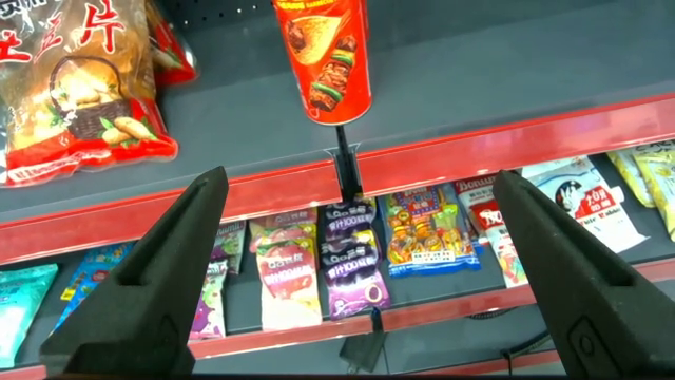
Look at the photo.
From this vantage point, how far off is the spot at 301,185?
12.1 inches
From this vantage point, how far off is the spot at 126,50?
13.4 inches
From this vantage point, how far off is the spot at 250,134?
13.2 inches
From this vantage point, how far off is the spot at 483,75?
13.0 inches
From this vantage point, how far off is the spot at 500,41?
14.2 inches
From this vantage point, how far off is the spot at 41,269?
29.6 inches
